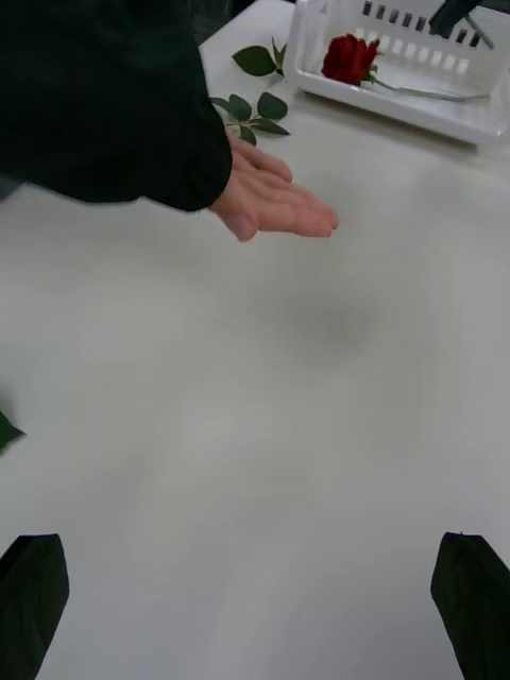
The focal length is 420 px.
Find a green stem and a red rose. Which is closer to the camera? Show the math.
Green stem: at (422, 92), depth ~ 71.8 cm
Red rose: at (350, 60), depth ~ 63.3 cm
Compare the depths: 63.3 < 71.8
Closer: red rose
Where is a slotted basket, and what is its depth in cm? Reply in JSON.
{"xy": [408, 48], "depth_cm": 77.2}
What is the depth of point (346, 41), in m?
0.628
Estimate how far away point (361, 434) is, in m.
0.342
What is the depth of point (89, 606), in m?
0.250
